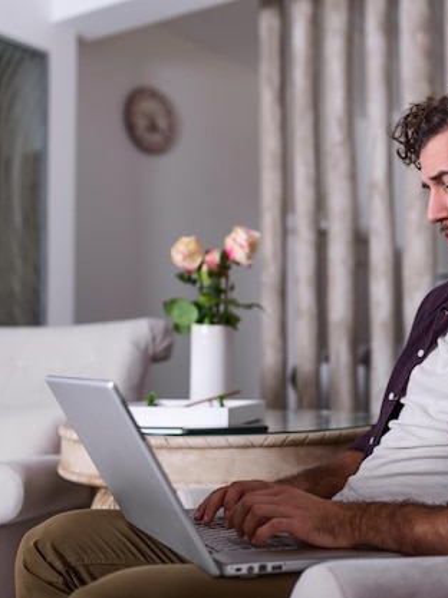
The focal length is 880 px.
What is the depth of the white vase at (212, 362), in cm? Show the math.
Endpoints: (211, 324), (210, 397)
Physical size: about 20.0 cm
Size in the image = sqrt((211 - 210)^2 + (397 - 324)^2) = 73 px
Depth = focal length * physical size / size in the image = 880 * 20.0 / 73 = 241.1 cm
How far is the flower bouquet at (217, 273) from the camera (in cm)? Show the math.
Endpoints: (233, 227), (233, 329)
Physical size: about 28.7 cm
Size in the image = 329 - 227 = 102 px
Depth = focal length * physical size / size in the image = 880 * 28.7 / 102 = 247.6 cm
